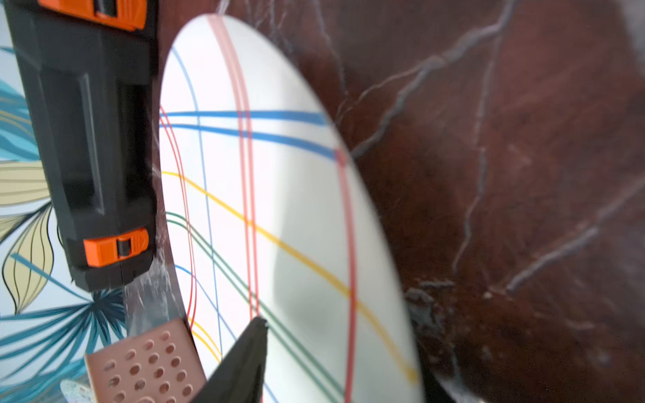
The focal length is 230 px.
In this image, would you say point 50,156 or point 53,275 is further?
point 53,275

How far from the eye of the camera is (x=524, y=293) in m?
0.07

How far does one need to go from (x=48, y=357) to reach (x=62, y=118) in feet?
2.46

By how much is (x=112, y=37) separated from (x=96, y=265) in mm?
220

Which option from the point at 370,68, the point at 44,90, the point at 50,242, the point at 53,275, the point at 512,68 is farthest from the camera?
the point at 53,275

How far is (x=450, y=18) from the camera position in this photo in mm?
65

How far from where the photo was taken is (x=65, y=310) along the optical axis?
0.56m

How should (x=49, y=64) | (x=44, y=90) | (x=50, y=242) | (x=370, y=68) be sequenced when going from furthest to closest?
(x=50, y=242) > (x=44, y=90) > (x=49, y=64) > (x=370, y=68)

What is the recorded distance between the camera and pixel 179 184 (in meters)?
0.20

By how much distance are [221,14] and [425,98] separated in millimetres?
126

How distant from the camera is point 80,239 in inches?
8.96

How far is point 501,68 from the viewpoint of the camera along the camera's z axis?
6.1 cm

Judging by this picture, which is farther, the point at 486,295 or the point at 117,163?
the point at 117,163

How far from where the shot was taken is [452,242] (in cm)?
7.6

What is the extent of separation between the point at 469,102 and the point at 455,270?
48 millimetres

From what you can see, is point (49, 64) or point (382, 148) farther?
point (49, 64)

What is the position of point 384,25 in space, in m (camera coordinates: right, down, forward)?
(0.020, -0.055, 0.076)

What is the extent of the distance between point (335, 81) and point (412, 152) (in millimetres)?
41

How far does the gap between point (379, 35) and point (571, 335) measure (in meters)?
0.10

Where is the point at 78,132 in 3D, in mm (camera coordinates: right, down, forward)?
(-220, -58, 206)

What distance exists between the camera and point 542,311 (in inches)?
2.55

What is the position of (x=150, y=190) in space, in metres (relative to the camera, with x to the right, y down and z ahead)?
(-0.198, -0.012, 0.266)

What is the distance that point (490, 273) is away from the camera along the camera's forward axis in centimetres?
7.0
